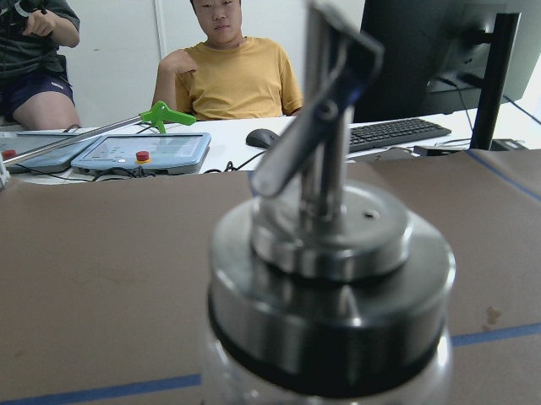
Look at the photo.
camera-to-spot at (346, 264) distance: 14 cm
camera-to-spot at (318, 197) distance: 15 cm
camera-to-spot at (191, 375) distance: 30 cm
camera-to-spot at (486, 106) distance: 77 cm
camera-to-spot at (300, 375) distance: 14 cm
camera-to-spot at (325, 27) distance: 12 cm
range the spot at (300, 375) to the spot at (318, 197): 6 cm
